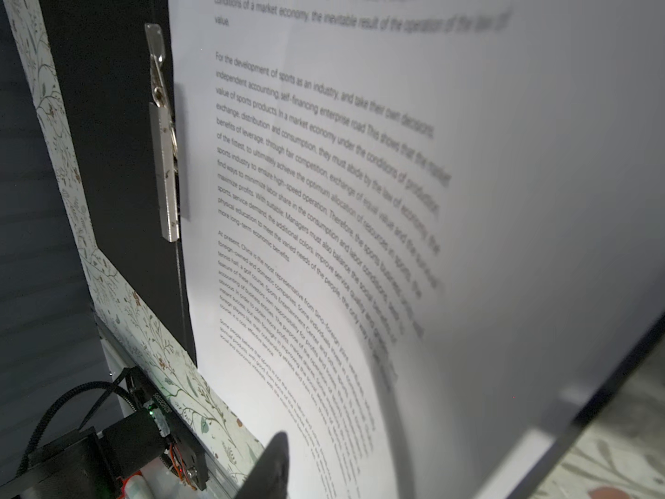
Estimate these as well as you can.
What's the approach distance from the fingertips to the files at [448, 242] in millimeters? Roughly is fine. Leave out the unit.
28
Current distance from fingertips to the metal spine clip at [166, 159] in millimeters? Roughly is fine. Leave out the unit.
182
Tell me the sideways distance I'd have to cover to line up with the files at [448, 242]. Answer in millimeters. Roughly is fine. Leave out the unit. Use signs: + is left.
-32
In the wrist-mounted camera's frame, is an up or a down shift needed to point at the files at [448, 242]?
up
